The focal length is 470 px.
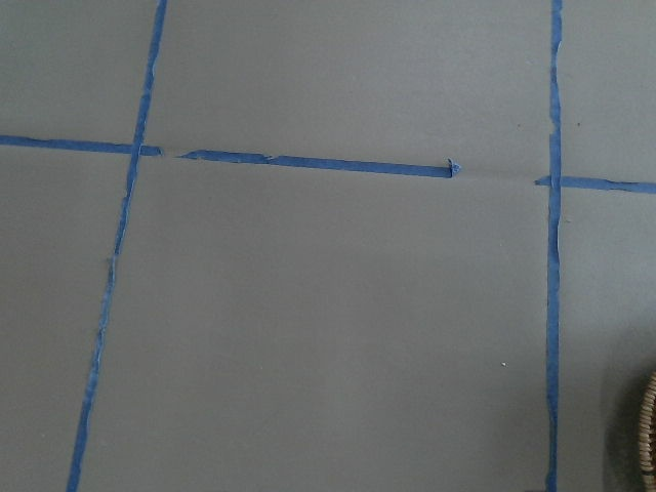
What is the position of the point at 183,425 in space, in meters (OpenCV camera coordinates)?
(-0.125, 0.156, 0.407)

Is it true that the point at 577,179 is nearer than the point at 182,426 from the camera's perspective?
No

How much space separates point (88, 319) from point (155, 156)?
0.536ft

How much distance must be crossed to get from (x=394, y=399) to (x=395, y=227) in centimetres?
15.1

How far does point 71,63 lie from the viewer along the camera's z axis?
0.482 metres

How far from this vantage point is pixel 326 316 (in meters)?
0.420

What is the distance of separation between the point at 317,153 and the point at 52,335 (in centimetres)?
29.3

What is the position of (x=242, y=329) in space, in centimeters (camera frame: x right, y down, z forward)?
(-7.7, 7.6, 42.1)

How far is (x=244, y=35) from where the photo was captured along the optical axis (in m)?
0.479

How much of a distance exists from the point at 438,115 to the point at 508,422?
0.925 feet

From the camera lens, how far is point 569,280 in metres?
0.416

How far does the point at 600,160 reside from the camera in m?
0.436

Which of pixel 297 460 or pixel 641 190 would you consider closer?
pixel 297 460

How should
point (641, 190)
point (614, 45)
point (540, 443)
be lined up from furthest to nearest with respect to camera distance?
point (614, 45) > point (641, 190) > point (540, 443)

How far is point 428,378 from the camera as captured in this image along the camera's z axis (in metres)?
0.406

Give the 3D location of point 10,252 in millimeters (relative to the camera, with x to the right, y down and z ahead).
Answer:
(-300, 8, 445)

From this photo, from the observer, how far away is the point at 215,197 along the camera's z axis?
44.6 cm

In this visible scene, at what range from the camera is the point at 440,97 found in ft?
1.494

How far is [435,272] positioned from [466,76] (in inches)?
7.66

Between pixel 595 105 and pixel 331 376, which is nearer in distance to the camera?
pixel 331 376

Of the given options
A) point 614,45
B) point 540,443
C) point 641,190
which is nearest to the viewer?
point 540,443

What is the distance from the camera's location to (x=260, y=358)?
1.363 feet

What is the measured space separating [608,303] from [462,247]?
13.2cm
